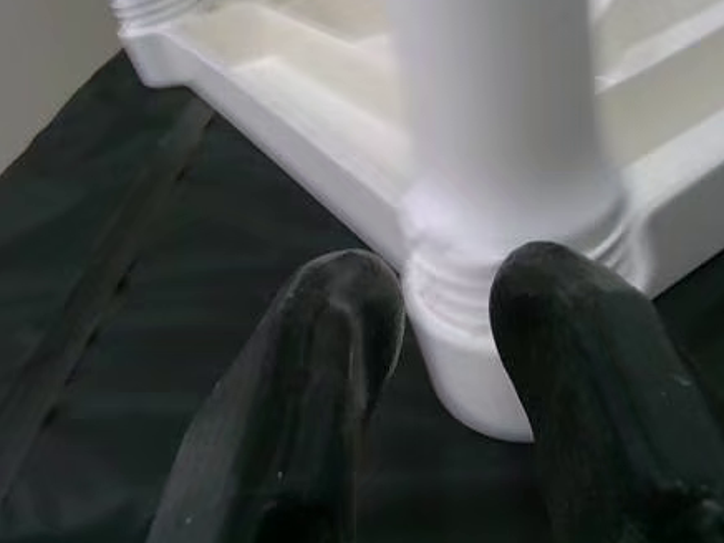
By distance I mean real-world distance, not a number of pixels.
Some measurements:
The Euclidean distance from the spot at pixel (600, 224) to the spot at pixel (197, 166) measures 23 centimetres.
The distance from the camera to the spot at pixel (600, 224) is 12 centimetres.
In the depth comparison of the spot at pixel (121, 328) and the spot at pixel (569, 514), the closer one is the spot at pixel (569, 514).
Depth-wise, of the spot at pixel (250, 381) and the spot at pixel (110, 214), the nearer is the spot at pixel (250, 381).
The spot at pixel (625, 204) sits 13 centimetres from the camera.
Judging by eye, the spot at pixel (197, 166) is 31 centimetres from the camera.
